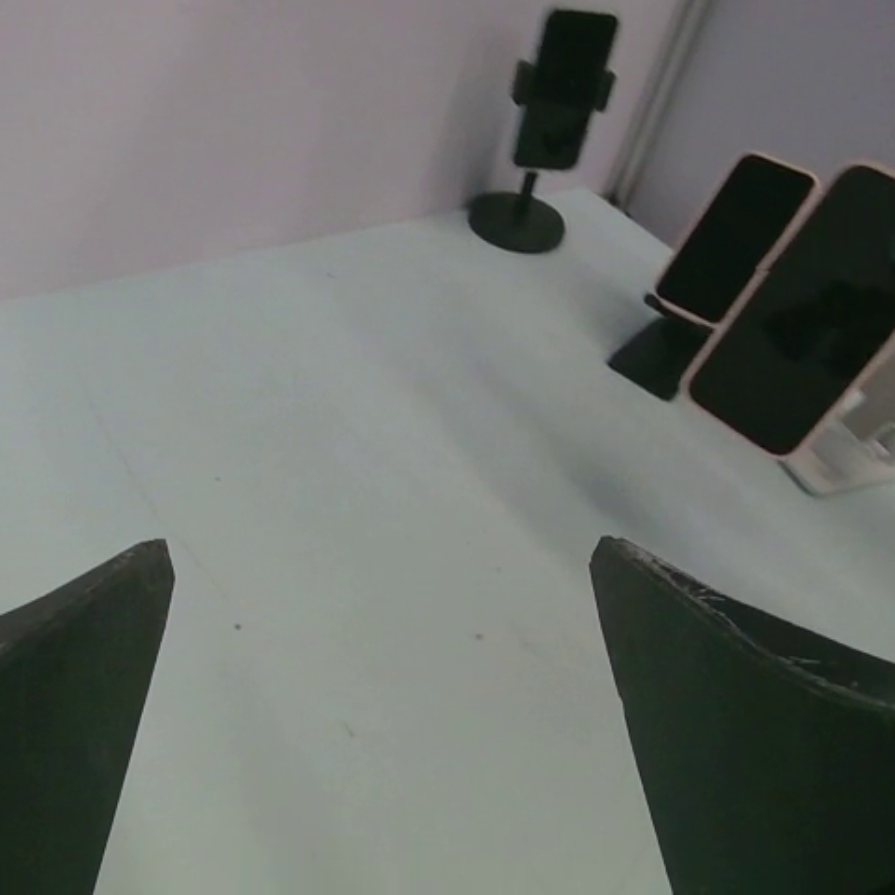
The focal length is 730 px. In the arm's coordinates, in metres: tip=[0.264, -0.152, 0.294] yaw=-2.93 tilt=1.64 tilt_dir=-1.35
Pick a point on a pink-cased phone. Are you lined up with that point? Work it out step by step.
Pink-cased phone: at (881, 168)
Going straight down, the gripper lands at: (306, 887)
Gap right in the image ~ 0.248 m
Gap up in the image ~ 0.254 m
Image right, in the arm's axes = (cos(yaw), sin(yaw)) = (cos(-2.93), sin(-2.93)) = (-0.978, -0.210)
Image up, in the arm's axes = (-sin(yaw), cos(yaw)) = (0.210, -0.978)
Move = gap right * image right + gap up * image up = 0.248 * (-0.978, -0.210) + 0.254 * (0.210, -0.978) = (-0.189, -0.300) m
Target = tip + move = (0.264, -0.152) + (-0.189, -0.300) = (0.075, -0.452) m
Distance to move = sqrt((-0.189)**2 + (-0.300)**2) = 0.355 m
Lined up (within 0.02 m)? 0.355 >= 0.02, so no
